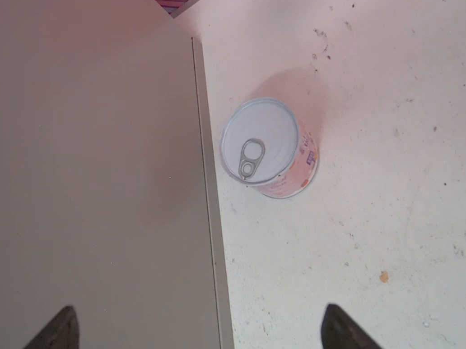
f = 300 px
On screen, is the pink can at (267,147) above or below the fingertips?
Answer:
above
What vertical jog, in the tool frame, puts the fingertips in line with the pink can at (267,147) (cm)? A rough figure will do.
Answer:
3 down
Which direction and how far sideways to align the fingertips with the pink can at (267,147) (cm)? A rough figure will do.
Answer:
6 right
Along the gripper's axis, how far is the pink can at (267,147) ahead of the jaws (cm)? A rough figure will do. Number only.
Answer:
17
